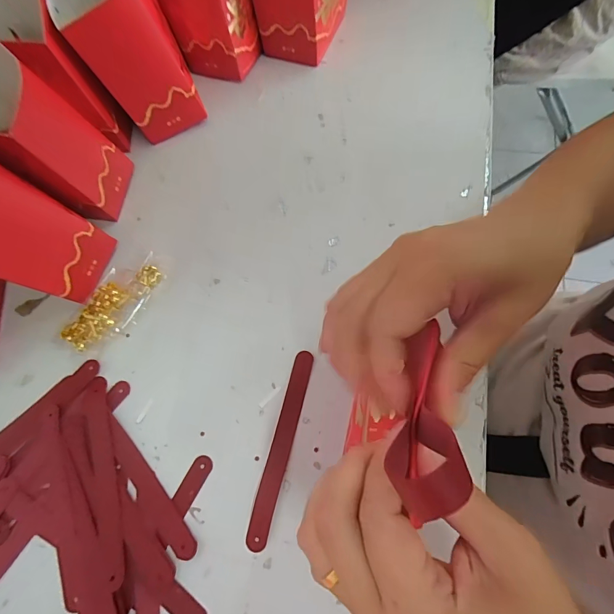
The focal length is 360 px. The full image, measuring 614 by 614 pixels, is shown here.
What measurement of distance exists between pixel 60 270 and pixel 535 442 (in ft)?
1.31

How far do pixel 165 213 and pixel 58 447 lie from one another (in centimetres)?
20.2

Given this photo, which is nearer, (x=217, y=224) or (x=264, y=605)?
(x=264, y=605)

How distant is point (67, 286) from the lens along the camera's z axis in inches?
10.86

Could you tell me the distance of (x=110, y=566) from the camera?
22.7 cm

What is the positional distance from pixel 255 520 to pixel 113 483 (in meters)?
0.10

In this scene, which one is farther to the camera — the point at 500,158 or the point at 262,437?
the point at 500,158

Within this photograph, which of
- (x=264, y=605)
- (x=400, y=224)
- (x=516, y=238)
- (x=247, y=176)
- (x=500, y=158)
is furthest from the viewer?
(x=500, y=158)

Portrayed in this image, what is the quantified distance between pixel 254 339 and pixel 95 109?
0.782 ft

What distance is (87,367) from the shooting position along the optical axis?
276 millimetres

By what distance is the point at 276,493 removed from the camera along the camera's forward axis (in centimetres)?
24.1

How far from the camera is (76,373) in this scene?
27.5 cm

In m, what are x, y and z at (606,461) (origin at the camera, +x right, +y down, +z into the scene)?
(0.182, 0.094, 0.220)

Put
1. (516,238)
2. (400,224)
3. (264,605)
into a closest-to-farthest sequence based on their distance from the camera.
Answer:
1. (516,238)
2. (264,605)
3. (400,224)

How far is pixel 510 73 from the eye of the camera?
0.72 m

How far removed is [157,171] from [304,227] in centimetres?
15.5

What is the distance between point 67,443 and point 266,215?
0.23 metres

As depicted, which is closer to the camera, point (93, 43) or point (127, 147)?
point (93, 43)

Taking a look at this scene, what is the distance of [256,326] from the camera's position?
28.6 centimetres

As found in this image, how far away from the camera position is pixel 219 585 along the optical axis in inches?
8.95

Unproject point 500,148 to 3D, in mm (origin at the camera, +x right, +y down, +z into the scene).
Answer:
(640, -522, 1195)

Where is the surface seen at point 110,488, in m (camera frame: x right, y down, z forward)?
(-0.134, 0.124, 0.247)

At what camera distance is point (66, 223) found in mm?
266
